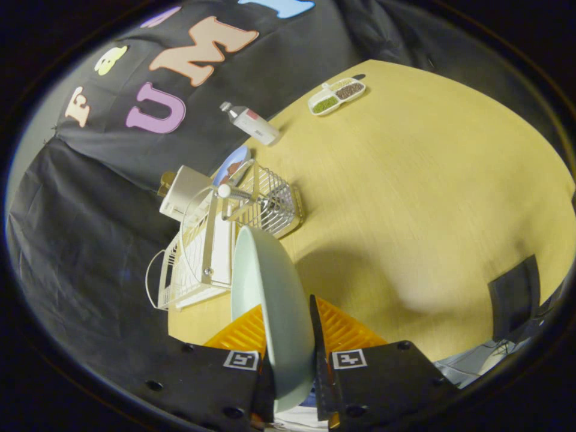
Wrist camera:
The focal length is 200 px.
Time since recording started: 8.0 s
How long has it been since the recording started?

It has been 8.0 seconds since the recording started.

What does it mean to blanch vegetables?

Boil them briefly, then cool them in ice water.

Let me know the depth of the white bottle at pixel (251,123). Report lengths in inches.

16.9 inches

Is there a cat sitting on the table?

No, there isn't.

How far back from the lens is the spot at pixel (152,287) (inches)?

28.3 inches

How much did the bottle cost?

The photo can't tell me that.

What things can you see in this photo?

There is a pale green dish held in a gripper, a wire rack, a wire basket, a bottle, a small divided dish and colourful letters on a dark cloth.

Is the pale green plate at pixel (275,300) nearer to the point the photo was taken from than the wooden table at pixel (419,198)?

yes

